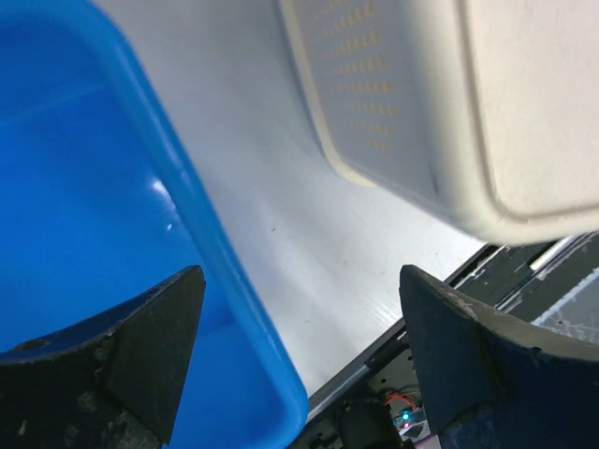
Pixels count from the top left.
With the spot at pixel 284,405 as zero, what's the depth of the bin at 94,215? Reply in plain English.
Behind the spot at pixel 284,405, at a greater camera distance, sits the bin at 94,215, by 4.2 centimeters.
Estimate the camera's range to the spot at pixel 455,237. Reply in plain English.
The z-distance from the camera to the spot at pixel 455,237 is 37.0 centimeters.
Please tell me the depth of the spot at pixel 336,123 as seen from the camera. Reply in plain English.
The camera is separated from the spot at pixel 336,123 by 26.7 centimeters.
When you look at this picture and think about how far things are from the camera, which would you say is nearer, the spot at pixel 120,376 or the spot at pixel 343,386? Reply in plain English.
Between the spot at pixel 120,376 and the spot at pixel 343,386, the one closer to the camera is the spot at pixel 120,376.
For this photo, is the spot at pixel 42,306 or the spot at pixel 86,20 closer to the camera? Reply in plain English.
Measured from the camera, the closer of the spot at pixel 42,306 and the spot at pixel 86,20 is the spot at pixel 86,20.
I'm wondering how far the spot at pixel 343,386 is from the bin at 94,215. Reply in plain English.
The real-world distance between the bin at 94,215 and the spot at pixel 343,386 is approximately 31.4 centimeters.
